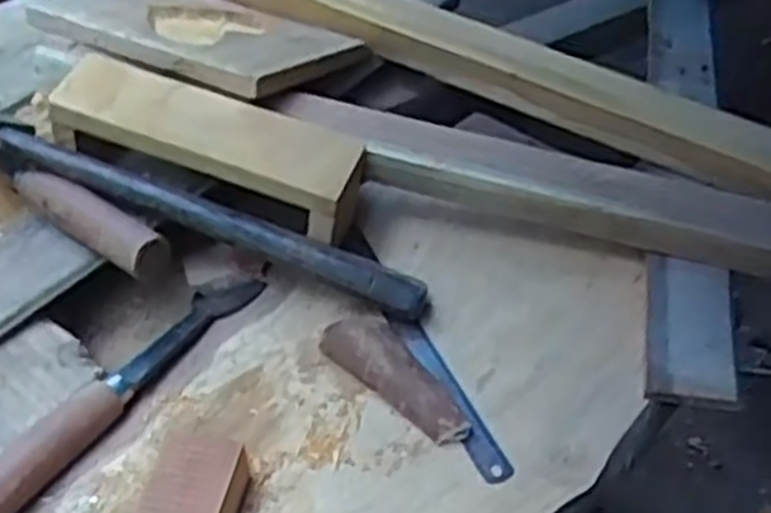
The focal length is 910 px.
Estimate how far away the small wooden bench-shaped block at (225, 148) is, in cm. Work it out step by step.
Endpoints: (48, 95), (357, 198)
Physical size ≈ 22.2 cm
Apparent size = √((357 − 48)² + (198 − 95)²) = 326 px
Depth = focal length × physical size / apparent size = 910 × 22.2 / 326 = 62.0 cm
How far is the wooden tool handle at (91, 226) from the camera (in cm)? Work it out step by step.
Endpoints: (16, 173), (165, 270)
Physical size ≈ 11.6 cm
Apparent size = √((165 − 16)² + (270 − 173)²) = 178 px
Depth = focal length × physical size / apparent size = 910 × 11.6 / 178 = 59.3 cm
